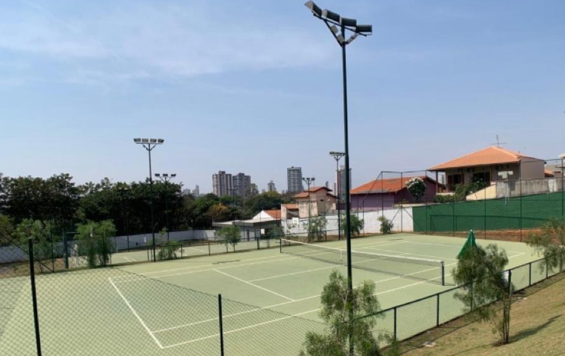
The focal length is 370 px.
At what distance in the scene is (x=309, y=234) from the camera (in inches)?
1497

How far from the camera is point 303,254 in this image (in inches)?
1148

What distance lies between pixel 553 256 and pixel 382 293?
699 cm

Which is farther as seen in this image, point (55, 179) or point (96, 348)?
point (55, 179)

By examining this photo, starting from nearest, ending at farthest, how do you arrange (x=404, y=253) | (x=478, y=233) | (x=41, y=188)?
(x=404, y=253)
(x=478, y=233)
(x=41, y=188)

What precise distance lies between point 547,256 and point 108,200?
5793cm

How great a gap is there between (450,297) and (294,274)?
9094 millimetres

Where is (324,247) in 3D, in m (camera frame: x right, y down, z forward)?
(3.47, 5.71, 29.83)

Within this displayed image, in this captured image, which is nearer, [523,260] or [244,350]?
[244,350]

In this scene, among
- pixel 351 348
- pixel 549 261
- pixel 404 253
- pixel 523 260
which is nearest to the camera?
pixel 351 348

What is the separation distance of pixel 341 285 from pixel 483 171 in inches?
2272

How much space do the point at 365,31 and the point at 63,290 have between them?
61.3 ft

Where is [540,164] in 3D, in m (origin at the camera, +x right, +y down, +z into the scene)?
(37.14, -1.86, 52.55)

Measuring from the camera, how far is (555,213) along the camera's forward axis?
3490cm

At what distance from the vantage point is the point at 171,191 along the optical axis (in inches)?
2551

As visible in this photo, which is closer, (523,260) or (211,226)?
(523,260)

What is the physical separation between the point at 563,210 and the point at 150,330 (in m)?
37.7

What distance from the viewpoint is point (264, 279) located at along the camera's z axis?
66.7ft

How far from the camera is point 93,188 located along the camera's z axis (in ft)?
207

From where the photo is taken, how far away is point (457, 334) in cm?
1091

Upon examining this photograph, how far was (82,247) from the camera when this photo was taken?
25.8 m

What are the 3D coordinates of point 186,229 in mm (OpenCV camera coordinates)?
(-18194, 9885, 69352)

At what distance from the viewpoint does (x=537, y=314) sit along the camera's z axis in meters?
12.0
